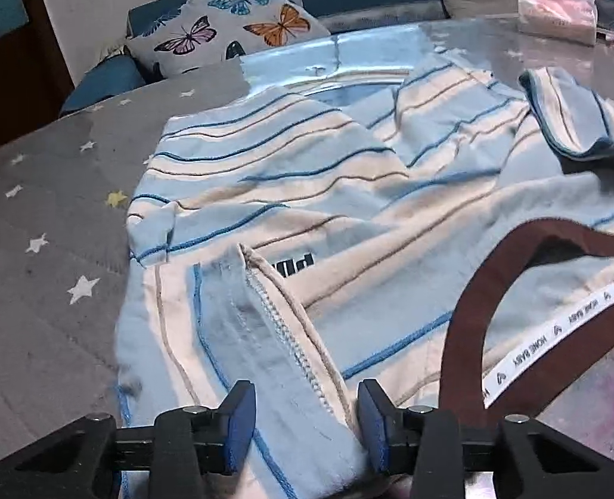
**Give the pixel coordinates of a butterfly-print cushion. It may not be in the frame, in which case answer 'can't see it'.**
(239, 27)

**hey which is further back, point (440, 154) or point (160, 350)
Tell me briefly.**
Point (440, 154) is further away.

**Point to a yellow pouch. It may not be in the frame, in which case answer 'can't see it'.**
can't see it

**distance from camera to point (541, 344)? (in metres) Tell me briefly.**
Point (541, 344) sits about 0.168 metres away.

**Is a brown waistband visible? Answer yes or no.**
yes

